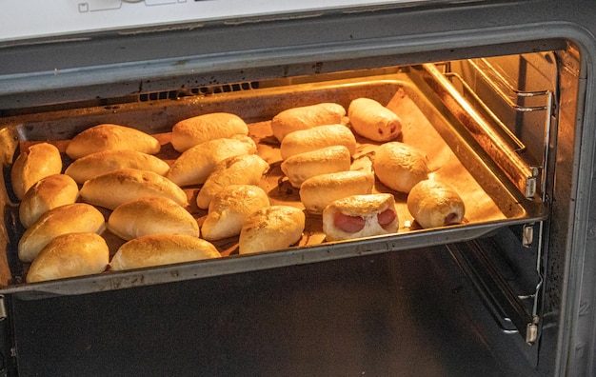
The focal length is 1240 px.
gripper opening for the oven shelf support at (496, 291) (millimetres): 26
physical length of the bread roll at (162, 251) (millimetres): 84
